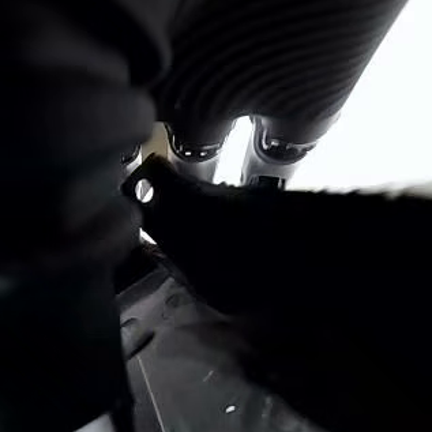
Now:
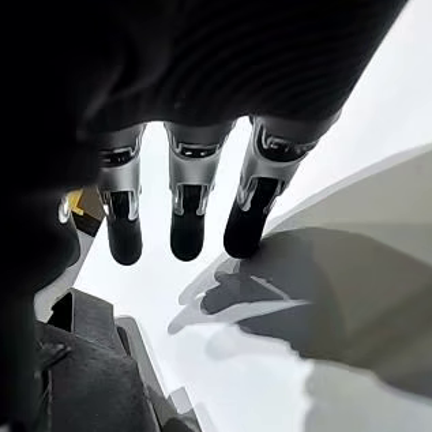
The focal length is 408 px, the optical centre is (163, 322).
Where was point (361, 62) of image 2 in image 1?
on the gripper
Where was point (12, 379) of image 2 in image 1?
on the gripper
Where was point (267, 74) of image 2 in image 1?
on the gripper
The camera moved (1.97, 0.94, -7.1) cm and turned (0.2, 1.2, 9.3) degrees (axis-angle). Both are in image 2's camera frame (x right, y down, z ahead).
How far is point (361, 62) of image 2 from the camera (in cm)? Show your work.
In image 1: it moves with the camera, so can't triangulate
Depth ≈ 7.9 cm
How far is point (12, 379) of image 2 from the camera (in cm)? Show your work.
In image 1: it moves with the camera, so can't triangulate
Depth ≈ 6.3 cm
